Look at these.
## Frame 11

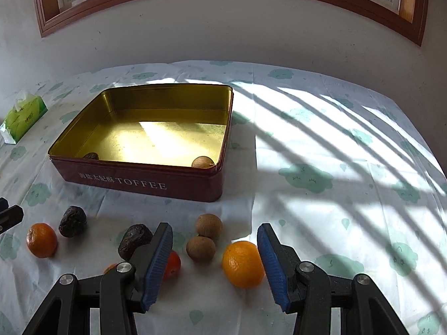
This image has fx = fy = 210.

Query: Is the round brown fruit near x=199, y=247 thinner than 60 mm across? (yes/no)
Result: Yes
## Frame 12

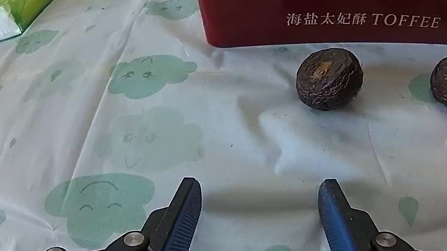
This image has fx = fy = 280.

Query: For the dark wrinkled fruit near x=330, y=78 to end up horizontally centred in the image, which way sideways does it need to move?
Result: left
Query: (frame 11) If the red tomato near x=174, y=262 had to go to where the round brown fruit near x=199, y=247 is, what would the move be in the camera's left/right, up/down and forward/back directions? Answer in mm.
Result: right: 20; up: 10; forward: 11
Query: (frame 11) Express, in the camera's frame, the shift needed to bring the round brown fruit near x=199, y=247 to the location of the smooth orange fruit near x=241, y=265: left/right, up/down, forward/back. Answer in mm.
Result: right: 34; down: 8; back: 21
